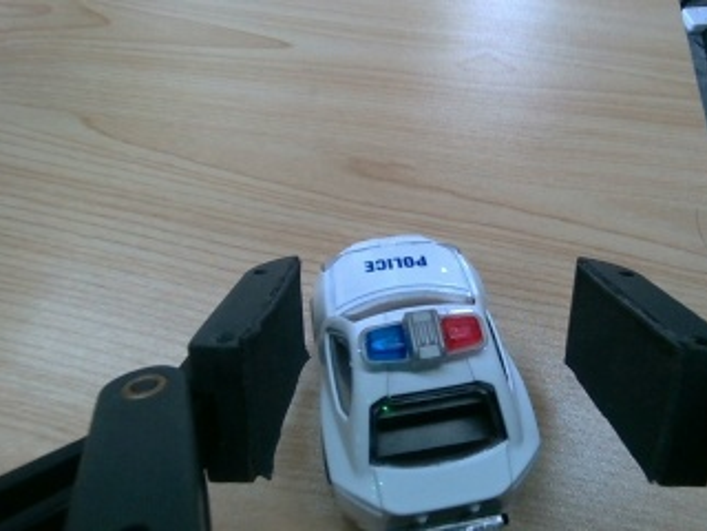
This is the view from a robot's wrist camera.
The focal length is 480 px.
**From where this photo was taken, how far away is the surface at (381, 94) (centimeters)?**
About 16.7 cm.

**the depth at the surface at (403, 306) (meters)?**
Roughly 0.102 m.

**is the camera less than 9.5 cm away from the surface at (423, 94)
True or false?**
False.

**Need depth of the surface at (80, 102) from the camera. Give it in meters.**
It's roughly 0.170 m from the lens.

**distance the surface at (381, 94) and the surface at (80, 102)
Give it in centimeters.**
My estimate is 10.2 cm.

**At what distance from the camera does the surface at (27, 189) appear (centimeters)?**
I'd say 15.2 cm.

